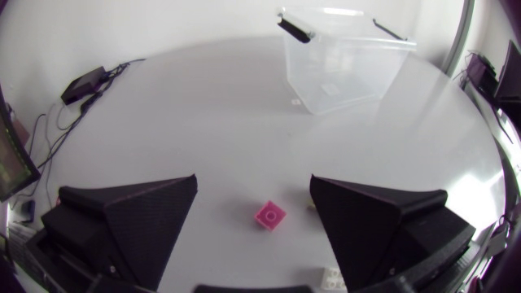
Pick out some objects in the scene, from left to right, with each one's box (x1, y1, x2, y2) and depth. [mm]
1. pink toy brick: [255, 201, 287, 231], 224 mm
2. clear plastic bin: [278, 7, 416, 114], 242 mm

